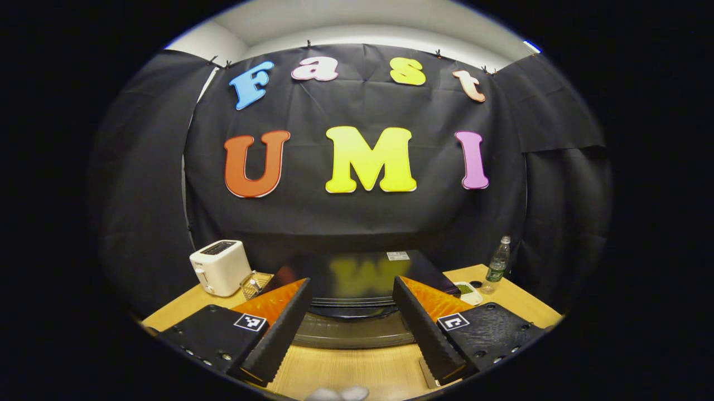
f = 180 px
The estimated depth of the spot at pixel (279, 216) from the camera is 593 millimeters.
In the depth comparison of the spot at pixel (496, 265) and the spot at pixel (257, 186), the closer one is the spot at pixel (496, 265).
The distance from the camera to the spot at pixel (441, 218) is 617 millimeters.
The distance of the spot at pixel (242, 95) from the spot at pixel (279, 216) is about 685 millimeters.
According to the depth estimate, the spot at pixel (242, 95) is 552 millimeters from the camera.
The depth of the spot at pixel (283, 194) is 591 millimeters.
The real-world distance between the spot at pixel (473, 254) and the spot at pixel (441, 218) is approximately 282 millimeters.
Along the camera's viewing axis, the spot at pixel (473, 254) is 641 millimeters out.
